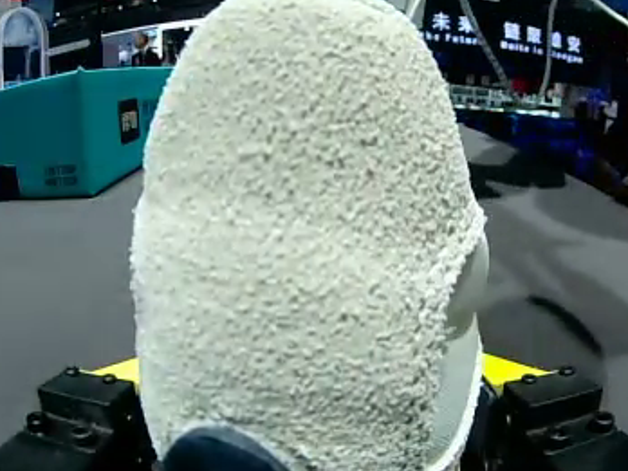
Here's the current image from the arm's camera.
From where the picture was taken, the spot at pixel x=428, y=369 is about 54mm away.
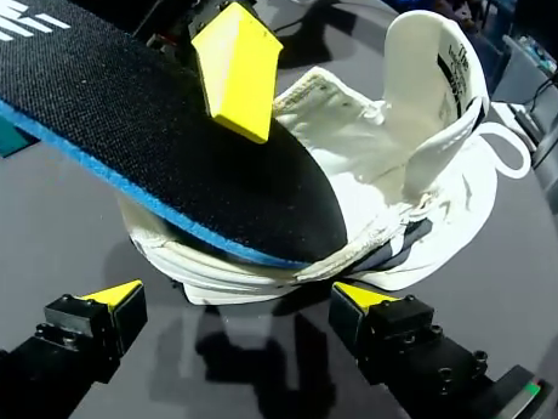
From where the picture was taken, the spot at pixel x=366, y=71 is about 309mm away.
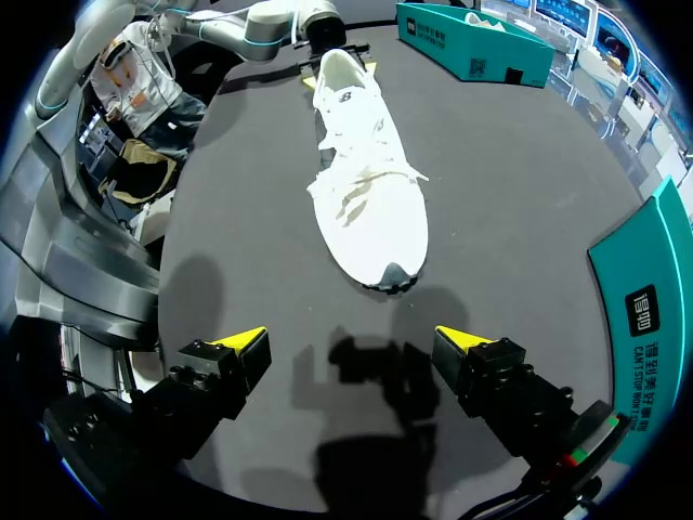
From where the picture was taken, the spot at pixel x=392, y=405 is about 172mm away.
